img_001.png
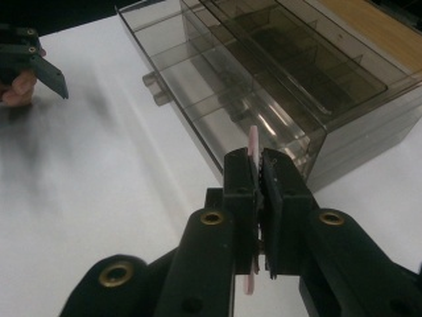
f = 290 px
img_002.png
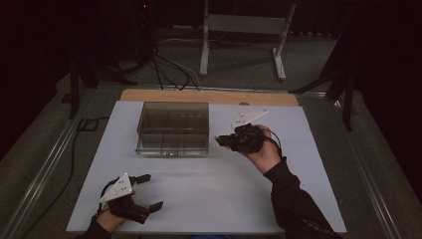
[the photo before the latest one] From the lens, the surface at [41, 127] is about 33.8 cm away.
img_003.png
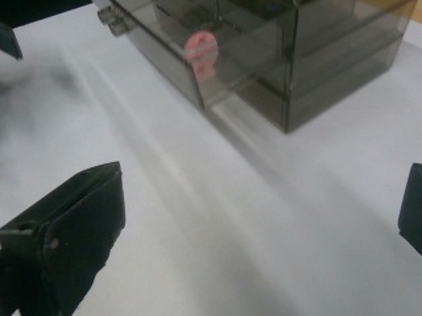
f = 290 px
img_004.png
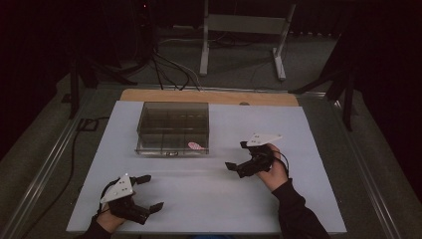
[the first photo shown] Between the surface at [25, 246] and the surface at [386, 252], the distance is 31.3 cm.
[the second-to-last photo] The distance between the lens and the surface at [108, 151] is 25.2 cm.
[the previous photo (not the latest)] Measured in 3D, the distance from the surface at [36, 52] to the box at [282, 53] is 34.2 cm.
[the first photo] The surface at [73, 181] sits 29.5 cm from the camera.
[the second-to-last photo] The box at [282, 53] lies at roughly 17.6 cm from the camera.
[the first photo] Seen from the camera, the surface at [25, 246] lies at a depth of 26.2 cm.
